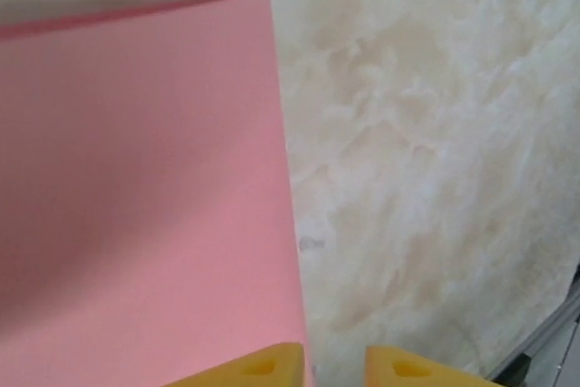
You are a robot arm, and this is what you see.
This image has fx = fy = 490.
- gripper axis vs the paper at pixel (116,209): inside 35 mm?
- Nope.
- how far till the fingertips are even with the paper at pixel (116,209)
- 3.0 cm.
